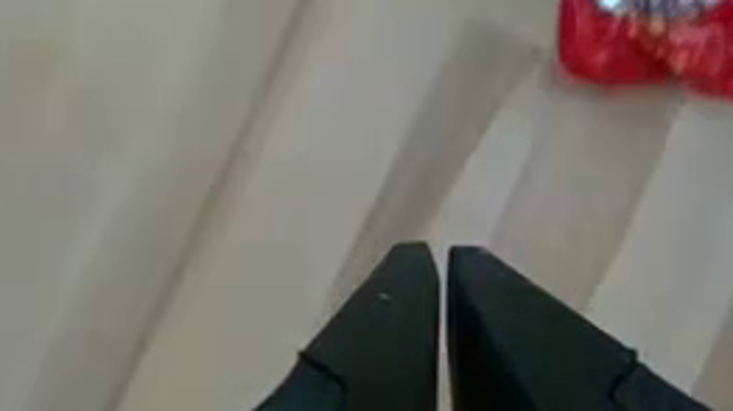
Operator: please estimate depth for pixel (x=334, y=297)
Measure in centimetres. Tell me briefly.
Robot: The depth of pixel (x=334, y=297) is 33.7cm.
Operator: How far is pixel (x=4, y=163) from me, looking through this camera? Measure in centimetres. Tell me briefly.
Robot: The camera is separated from pixel (x=4, y=163) by 34.5cm.
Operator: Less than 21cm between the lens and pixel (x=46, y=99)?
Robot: Nope
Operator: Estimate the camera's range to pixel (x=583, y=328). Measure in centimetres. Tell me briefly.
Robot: The camera is separated from pixel (x=583, y=328) by 8.3cm.
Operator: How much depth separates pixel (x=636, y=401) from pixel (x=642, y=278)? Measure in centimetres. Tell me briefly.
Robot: Subtracting the depth of pixel (x=636, y=401) from that of pixel (x=642, y=278) gives 26.2cm.
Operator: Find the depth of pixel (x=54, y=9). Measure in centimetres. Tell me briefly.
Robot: The camera sees pixel (x=54, y=9) at a depth of 34.5cm.
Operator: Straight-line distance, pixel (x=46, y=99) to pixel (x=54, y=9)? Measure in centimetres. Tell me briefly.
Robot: A straight line from pixel (x=46, y=99) to pixel (x=54, y=9) would be 3.5cm long.
